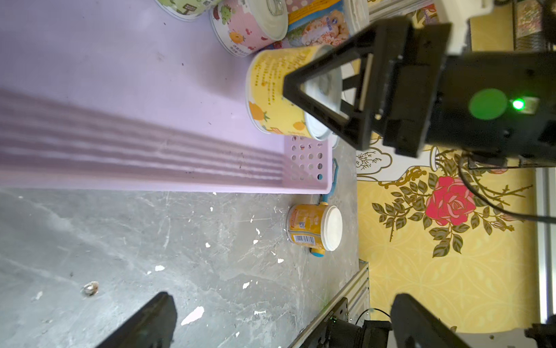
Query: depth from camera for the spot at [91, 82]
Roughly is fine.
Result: Depth: 18 centimeters.
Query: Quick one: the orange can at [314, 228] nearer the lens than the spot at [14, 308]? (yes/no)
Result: No
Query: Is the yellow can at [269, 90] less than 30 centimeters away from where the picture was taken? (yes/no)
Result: Yes
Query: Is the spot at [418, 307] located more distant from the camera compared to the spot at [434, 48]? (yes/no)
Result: No
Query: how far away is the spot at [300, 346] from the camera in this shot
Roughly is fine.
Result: Around 40 centimeters.
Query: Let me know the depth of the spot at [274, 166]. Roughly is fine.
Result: About 36 centimeters from the camera.
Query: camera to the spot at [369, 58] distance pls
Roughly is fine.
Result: Approximately 13 centimeters.
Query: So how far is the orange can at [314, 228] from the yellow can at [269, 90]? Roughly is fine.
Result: My estimate is 22 centimeters.
